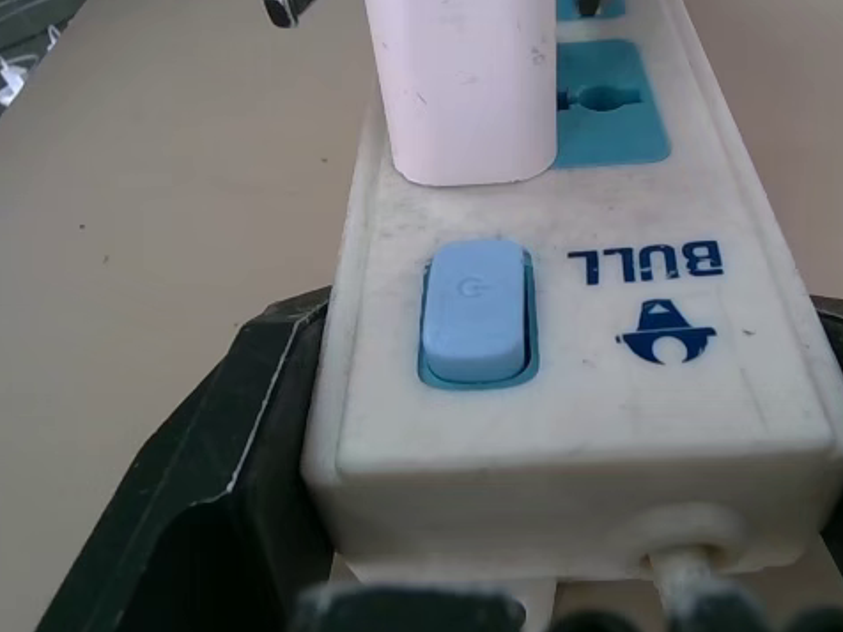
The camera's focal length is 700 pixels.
The pale blue switch at column 473, row 321 has a width of 1.1cm.
The depth of the pale blue switch at column 473, row 321 is 7.5cm.
The power strip at column 682, row 413 appears at a camera distance of 6.9cm.
Taking depth into account, the pale blue switch at column 473, row 321 and the power strip at column 682, row 413 are 2.3cm apart.
